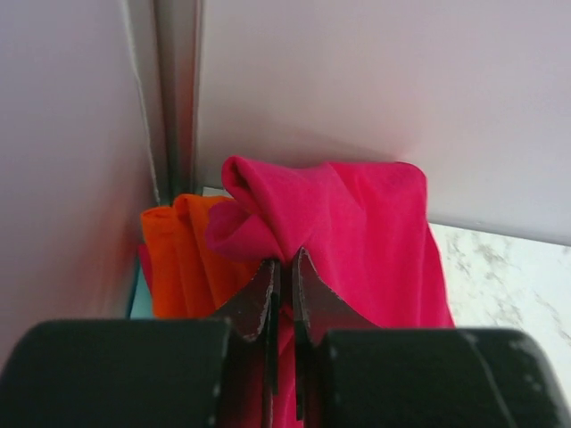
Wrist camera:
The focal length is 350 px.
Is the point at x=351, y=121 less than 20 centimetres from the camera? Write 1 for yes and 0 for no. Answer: 0
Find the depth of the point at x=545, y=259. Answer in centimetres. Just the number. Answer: 43.8
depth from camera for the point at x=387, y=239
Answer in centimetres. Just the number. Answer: 26.6
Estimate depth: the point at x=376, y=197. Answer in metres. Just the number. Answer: 0.264
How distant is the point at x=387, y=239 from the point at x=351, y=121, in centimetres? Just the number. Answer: 9.3
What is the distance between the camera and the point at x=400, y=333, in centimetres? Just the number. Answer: 3.3
